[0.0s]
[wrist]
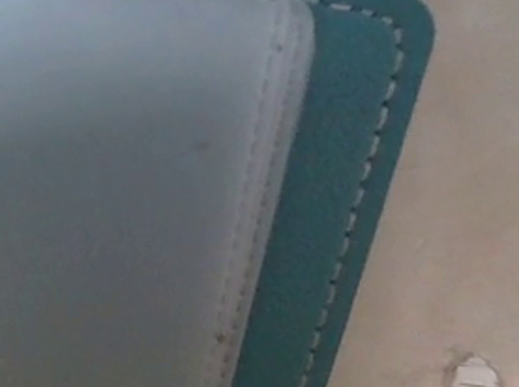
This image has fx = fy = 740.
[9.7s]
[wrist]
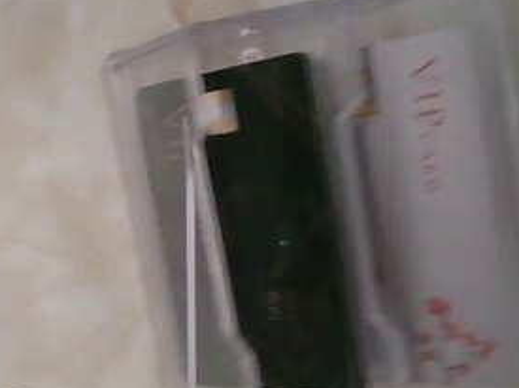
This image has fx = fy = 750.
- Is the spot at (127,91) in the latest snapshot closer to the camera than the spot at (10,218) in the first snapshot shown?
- no
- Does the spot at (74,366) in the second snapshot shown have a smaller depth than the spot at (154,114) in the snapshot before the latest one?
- no
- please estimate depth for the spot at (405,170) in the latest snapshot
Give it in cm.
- 18.1 cm
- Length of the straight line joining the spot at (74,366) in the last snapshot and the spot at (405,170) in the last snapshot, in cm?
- 11.0 cm
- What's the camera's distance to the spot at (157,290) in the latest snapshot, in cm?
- 21.8 cm
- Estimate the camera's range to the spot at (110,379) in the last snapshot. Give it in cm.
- 21.6 cm
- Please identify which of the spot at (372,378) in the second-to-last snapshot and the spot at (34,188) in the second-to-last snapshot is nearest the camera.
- the spot at (34,188) in the second-to-last snapshot
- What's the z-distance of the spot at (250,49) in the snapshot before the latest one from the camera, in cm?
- 8.0 cm
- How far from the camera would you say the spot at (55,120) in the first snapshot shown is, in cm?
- 7.6 cm
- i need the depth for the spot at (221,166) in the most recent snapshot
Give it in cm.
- 19.1 cm
